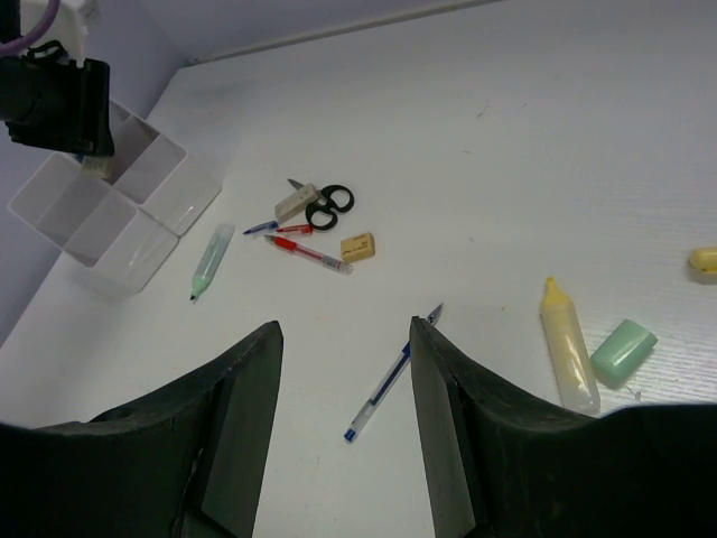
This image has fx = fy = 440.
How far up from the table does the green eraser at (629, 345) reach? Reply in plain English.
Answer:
I'd say 16 mm.
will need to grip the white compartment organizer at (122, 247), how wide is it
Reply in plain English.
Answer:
Something like 95 mm.
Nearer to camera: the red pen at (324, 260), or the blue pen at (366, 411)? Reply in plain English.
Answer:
Going with the blue pen.
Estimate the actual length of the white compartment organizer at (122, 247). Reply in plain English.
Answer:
Best guess, 197 mm.
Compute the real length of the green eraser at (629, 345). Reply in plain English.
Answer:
Looks like 45 mm.
